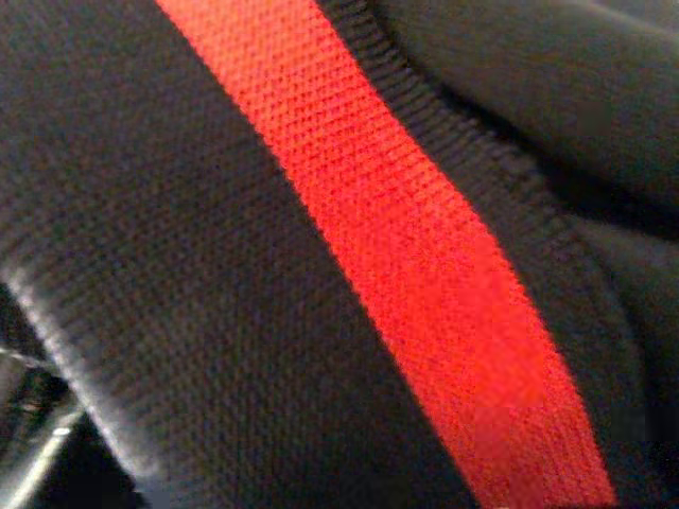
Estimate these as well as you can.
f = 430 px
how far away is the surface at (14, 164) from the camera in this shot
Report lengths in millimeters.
54 millimeters.
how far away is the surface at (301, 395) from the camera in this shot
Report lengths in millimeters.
58 millimeters.
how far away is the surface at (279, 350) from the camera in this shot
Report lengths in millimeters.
58 millimeters.
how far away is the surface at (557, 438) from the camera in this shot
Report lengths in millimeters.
62 millimeters.
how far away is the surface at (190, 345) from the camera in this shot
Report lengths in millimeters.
55 millimeters.
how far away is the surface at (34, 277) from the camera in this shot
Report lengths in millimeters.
54 millimeters.
